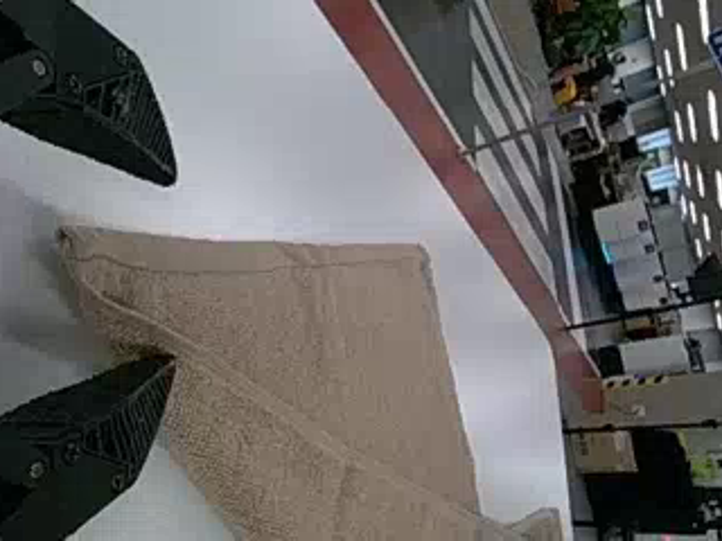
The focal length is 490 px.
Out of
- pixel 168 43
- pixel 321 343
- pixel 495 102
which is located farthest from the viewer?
pixel 495 102

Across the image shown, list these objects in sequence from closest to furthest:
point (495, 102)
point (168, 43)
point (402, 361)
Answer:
point (168, 43) → point (402, 361) → point (495, 102)

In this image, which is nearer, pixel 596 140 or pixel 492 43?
pixel 492 43

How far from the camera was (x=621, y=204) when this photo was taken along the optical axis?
8.006 metres

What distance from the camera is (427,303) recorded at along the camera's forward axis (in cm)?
44.9

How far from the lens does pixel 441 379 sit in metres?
0.437

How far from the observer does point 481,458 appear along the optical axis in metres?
0.472

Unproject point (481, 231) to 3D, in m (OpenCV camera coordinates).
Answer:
(0.880, -0.288, 3.576)

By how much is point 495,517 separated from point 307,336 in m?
0.317

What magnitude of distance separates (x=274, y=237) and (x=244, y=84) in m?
0.095

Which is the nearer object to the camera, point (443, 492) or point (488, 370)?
point (443, 492)

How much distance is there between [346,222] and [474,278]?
0.255 m

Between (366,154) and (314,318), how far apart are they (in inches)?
6.48

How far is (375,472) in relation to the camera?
321 mm

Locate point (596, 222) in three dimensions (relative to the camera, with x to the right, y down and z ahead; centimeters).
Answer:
(392.7, -80.9, 815.5)

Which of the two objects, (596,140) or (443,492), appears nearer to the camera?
(443,492)

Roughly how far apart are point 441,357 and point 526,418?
0.247 metres

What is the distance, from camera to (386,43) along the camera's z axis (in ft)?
9.341

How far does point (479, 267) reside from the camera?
58.7 cm

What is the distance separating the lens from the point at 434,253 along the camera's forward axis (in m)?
0.483

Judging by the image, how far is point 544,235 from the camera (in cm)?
557.0

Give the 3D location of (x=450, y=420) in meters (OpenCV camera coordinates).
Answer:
(0.079, 0.133, 0.434)

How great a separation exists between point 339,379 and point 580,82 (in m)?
10.601
